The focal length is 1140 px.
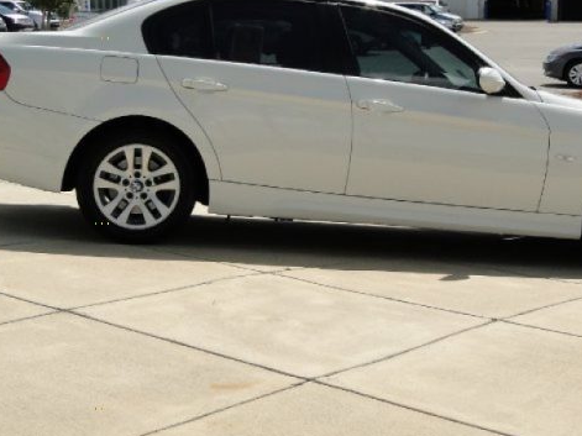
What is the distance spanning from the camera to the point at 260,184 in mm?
7042

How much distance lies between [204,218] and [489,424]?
4.38 m

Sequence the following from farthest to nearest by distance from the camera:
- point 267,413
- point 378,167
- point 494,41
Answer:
point 494,41 → point 378,167 → point 267,413

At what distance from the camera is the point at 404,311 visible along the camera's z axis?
5.80m

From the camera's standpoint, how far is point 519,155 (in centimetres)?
699

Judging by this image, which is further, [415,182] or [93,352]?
[415,182]

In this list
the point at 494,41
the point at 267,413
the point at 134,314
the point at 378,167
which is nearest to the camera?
the point at 267,413

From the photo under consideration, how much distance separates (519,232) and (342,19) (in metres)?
1.76

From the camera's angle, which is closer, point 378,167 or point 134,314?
point 134,314

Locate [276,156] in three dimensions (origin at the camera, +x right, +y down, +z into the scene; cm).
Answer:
(-9, -38, 700)

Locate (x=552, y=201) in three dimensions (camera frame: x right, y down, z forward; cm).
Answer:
(163, -10, 704)

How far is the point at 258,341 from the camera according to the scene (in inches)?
205

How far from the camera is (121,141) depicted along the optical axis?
7011 millimetres

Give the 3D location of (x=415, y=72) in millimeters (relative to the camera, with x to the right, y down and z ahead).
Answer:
(782, -914, 7103)

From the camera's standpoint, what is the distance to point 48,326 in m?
5.27

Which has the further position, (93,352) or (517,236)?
(517,236)

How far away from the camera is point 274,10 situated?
23.8 ft

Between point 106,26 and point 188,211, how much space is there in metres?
1.30

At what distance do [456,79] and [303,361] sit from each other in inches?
111

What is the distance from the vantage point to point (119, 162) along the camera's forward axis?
7.05 meters

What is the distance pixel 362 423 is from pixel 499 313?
1.81m

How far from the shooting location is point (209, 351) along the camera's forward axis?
5.03m

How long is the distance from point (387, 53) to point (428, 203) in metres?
0.98
